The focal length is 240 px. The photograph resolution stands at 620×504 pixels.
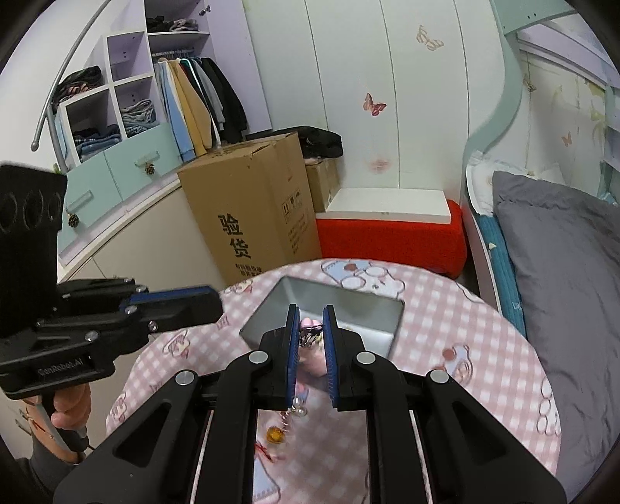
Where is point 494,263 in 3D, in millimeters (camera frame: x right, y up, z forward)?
(645, -41, 653)

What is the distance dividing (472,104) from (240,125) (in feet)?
4.15

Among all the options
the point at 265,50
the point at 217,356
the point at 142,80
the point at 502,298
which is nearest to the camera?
the point at 217,356

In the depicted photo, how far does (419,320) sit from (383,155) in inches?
45.51

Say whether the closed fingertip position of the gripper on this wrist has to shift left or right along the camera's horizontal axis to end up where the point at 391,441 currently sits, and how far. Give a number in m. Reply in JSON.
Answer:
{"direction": "right", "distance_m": 0.019}

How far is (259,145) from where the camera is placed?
31.02 inches

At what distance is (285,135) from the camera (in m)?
0.86

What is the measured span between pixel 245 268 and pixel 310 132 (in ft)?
2.27

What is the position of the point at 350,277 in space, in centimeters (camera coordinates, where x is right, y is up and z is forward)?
(5.9, -3.6, 34.6)

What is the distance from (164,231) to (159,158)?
0.34 m

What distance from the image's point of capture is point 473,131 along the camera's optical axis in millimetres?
909

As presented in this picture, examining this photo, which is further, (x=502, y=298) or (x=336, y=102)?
(x=336, y=102)

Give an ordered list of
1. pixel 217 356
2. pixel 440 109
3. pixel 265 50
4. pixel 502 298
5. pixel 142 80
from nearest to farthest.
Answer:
pixel 217 356 → pixel 502 298 → pixel 142 80 → pixel 440 109 → pixel 265 50

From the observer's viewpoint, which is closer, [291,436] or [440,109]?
[291,436]

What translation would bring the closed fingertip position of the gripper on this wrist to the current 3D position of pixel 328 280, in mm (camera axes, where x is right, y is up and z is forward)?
(27, -5, 223)

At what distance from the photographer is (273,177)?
78.8 cm

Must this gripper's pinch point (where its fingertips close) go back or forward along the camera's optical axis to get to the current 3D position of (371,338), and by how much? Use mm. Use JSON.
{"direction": "forward", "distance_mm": 132}

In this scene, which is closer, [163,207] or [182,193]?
[163,207]

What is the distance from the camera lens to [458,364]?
20.4cm

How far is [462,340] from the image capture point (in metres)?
0.23

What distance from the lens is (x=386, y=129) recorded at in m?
1.10

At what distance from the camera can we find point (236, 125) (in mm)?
1170

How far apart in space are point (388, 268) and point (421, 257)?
864 millimetres

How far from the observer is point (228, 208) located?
871 mm

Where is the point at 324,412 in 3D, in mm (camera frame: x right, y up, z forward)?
(15, -159, 200)

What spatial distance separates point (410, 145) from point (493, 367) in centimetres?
120.5

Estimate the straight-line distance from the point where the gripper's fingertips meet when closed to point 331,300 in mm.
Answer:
142
